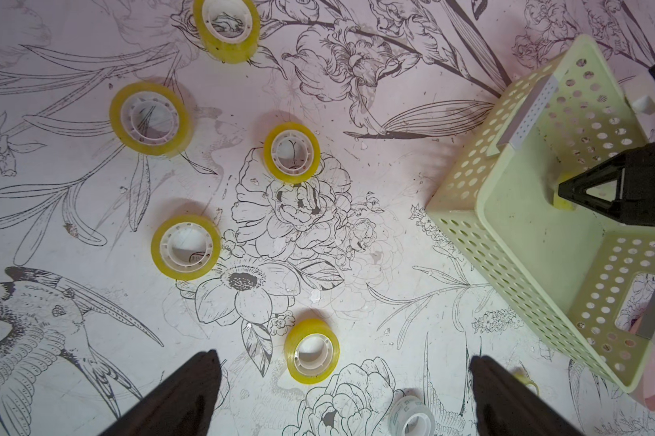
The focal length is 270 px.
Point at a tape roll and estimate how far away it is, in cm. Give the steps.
Position in the image: (311, 347)
Edges: (286, 357), (339, 344)
Size in pixels = sqrt((339 - 286)^2 + (357 - 344)^2) = 55 px
Physical size: about 4.7 cm
Depth = focal length * physical size / size in pixels = 270 * 4.7 / 55 = 23.1 cm
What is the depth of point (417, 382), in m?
0.289
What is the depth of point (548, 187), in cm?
34.3
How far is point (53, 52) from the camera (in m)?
0.184
